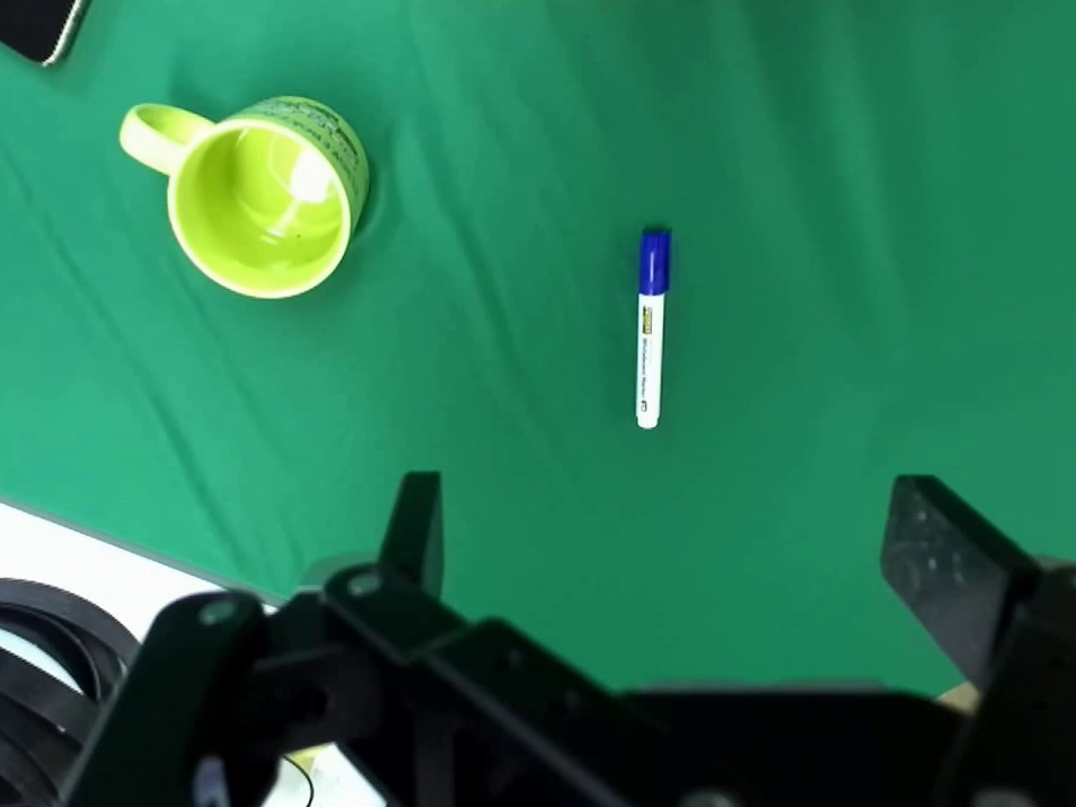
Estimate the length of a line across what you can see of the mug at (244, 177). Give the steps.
Real span: about 8.9 cm
Opposite edges: (241, 110), (251, 296)
Span in the image = sqrt((251 - 241)^2 + (296 - 110)^2) = 186 px
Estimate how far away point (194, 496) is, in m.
0.583
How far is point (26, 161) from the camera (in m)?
0.473
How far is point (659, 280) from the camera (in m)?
0.508
